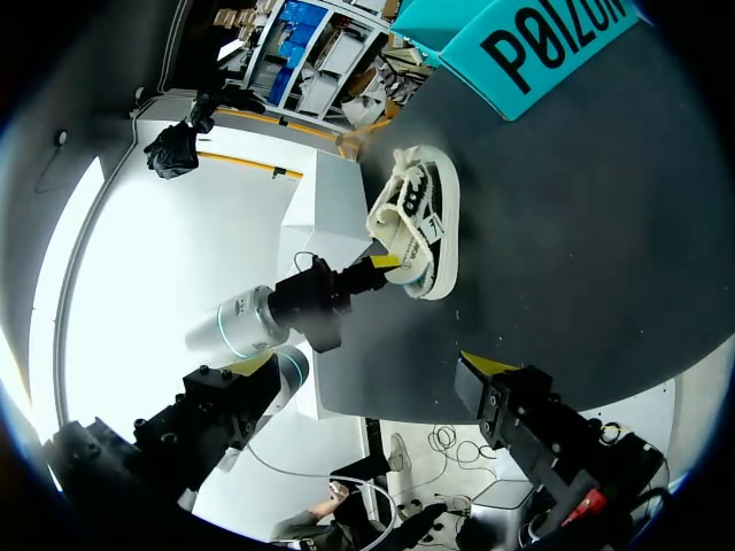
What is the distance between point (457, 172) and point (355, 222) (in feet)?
0.893

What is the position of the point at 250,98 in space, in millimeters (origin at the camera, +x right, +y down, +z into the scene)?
(-1011, -1484, 1465)

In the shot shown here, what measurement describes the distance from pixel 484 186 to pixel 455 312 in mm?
186

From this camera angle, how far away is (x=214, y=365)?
0.322m

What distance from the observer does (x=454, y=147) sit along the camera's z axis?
0.360 metres

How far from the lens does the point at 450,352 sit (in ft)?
1.057

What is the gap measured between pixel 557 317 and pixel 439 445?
135.4 centimetres

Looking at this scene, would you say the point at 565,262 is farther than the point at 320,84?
No

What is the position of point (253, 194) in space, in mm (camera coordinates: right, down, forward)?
(-933, -628, 1701)

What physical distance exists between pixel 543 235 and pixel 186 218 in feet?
6.448

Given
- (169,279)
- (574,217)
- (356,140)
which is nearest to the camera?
(574,217)

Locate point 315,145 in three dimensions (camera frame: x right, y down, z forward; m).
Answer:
(-0.539, -1.250, 2.090)

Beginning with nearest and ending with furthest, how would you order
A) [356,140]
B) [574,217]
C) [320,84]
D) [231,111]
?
[574,217]
[231,111]
[320,84]
[356,140]

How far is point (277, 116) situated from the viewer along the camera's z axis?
1.887m

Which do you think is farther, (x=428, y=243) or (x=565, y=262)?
(x=428, y=243)

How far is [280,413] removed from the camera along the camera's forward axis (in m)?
1.359

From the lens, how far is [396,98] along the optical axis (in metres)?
1.497

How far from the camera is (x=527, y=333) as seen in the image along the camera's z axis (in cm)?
22.9

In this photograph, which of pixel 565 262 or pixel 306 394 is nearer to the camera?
pixel 565 262

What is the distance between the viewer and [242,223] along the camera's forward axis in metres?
1.609

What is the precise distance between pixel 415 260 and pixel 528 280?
152mm

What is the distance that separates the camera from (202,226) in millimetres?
1437

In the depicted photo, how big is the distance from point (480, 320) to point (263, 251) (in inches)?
65.29
